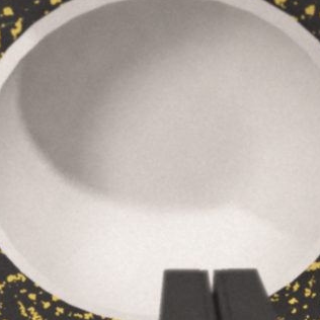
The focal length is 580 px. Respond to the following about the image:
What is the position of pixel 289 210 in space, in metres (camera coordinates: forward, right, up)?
(0.147, 0.033, -0.013)

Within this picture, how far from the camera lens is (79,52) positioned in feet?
0.431

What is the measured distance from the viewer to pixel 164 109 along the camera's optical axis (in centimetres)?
14.4

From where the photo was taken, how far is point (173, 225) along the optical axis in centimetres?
15.8

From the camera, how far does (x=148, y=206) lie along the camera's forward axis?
0.515 feet

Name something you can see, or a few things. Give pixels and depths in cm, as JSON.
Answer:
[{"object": "bowl", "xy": [162, 144], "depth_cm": 14.8}]

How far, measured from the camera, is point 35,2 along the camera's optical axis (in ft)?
0.443

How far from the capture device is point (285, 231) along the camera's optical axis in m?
0.147

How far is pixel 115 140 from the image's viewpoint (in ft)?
0.483

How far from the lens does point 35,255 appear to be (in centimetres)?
14.2
